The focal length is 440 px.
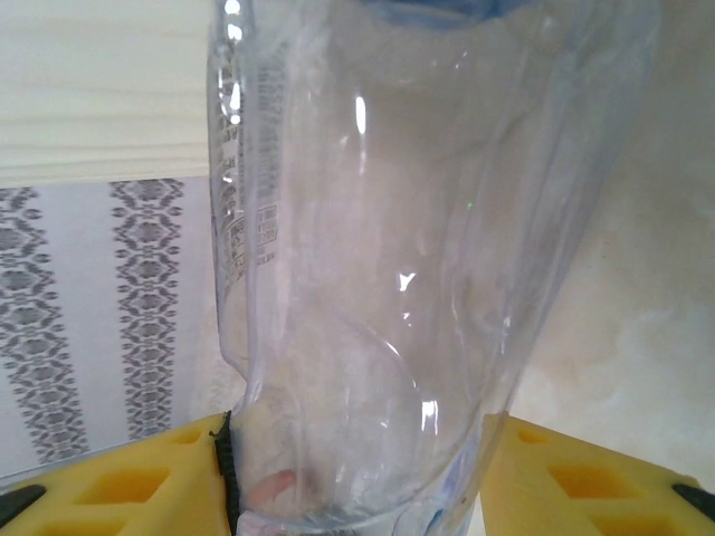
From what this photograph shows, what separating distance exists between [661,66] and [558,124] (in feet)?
0.095

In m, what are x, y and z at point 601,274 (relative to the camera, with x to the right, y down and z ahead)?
(0.073, 0.000, 0.131)

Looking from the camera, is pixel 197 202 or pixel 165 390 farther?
pixel 165 390

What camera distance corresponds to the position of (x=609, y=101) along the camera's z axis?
122 mm

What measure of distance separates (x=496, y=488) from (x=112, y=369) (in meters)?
0.689

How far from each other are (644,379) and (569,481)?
71 mm

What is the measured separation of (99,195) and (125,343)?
0.834 ft

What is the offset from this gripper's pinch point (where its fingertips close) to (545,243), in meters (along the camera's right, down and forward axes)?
(0.061, -0.045, 0.049)

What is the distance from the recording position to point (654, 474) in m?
0.066

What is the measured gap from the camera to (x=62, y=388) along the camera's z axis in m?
0.624

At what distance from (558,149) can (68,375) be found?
69.2 cm

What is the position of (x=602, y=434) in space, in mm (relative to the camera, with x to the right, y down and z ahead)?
(77, 51, 136)

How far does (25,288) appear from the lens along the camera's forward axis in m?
0.485

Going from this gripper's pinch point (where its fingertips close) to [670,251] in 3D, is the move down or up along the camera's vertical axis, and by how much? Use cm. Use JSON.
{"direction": "up", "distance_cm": 4.1}

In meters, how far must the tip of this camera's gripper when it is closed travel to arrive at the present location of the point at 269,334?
0.113

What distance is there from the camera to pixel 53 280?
0.493m

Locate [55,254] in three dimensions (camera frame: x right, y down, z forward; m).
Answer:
(-0.327, -0.020, 0.471)

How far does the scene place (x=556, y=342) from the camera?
0.480ft

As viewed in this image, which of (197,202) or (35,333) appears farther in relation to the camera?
(35,333)

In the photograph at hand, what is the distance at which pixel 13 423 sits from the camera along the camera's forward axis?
63.3 centimetres

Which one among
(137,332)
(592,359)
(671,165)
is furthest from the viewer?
(137,332)

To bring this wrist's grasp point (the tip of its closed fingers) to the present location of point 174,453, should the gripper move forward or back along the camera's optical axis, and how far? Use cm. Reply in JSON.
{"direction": "back", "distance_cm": 2.0}

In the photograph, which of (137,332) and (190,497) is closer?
(190,497)

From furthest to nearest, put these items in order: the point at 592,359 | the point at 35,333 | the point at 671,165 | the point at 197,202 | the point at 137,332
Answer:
the point at 137,332, the point at 35,333, the point at 197,202, the point at 592,359, the point at 671,165

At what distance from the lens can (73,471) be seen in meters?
0.068

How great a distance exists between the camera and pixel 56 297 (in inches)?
20.13

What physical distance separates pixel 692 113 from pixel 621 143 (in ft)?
0.057
